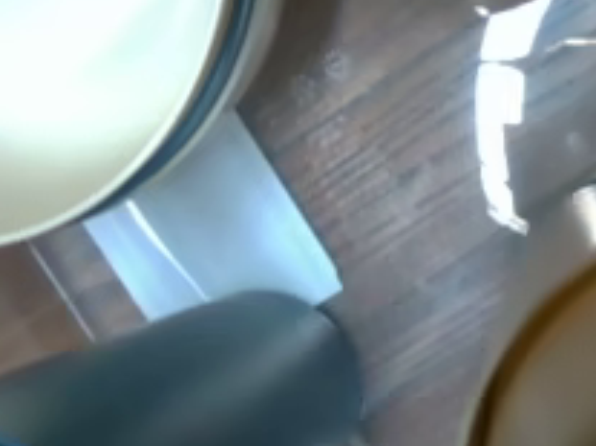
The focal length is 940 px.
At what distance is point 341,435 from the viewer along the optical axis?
29.1 cm

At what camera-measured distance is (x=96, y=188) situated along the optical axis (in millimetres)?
265

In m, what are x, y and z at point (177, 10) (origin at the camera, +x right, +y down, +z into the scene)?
(-0.035, -0.065, 0.303)

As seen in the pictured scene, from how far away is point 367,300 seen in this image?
328mm

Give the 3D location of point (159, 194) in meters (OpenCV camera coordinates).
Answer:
(-0.046, -0.010, 0.346)

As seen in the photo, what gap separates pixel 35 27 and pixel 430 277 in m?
0.150

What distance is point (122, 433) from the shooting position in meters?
0.186

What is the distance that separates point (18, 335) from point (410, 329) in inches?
5.93

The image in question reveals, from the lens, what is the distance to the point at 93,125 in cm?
31.2

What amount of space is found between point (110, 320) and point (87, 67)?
0.096m

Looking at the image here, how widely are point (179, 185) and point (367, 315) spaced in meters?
0.079

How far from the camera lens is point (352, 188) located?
0.323 metres

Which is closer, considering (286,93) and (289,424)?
(289,424)

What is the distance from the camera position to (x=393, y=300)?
1.066ft

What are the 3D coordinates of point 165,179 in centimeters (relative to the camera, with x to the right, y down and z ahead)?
(-4.4, -1.5, 34.4)

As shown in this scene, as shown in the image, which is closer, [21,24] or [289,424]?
[289,424]

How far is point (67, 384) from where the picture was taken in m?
0.198

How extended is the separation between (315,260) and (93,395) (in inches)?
5.69

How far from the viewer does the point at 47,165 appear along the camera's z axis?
0.981ft
